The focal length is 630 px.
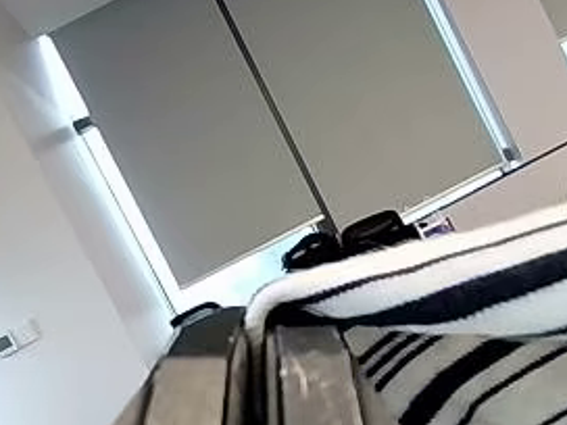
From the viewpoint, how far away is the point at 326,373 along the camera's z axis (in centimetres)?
7.3

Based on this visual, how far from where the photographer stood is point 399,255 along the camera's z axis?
0.326 ft

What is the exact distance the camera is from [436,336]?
0.333 ft

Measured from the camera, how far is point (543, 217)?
0.104 metres

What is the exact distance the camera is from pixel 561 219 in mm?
100

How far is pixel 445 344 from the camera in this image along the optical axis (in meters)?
0.106

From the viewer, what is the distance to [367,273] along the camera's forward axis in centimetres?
9.4

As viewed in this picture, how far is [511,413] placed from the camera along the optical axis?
0.355 ft

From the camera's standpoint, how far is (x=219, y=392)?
0.070 m
